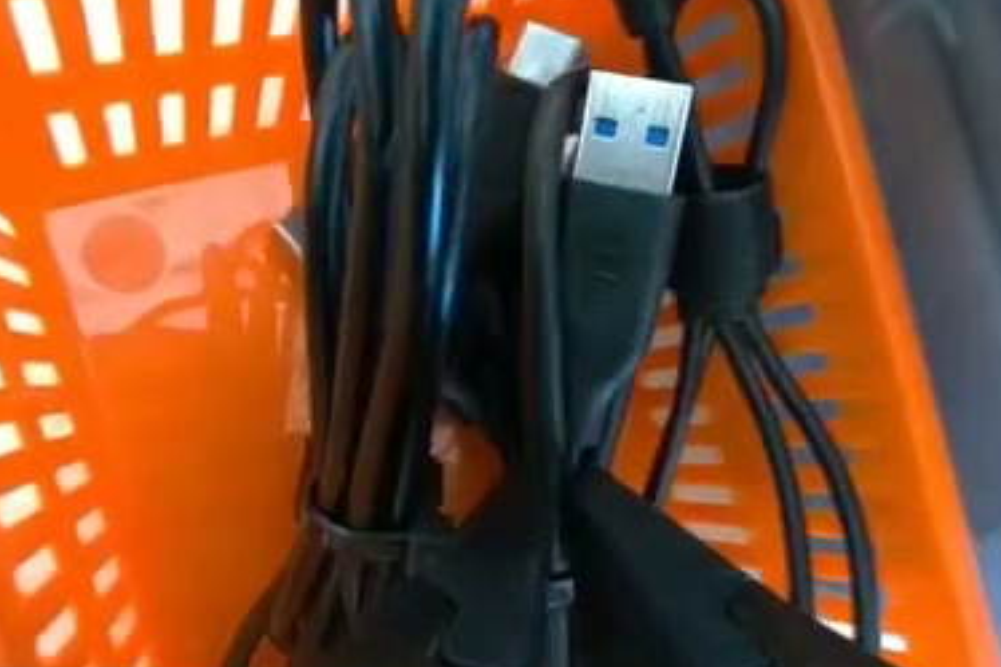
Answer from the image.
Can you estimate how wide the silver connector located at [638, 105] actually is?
0.012 m
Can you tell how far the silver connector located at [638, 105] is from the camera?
0.102 m
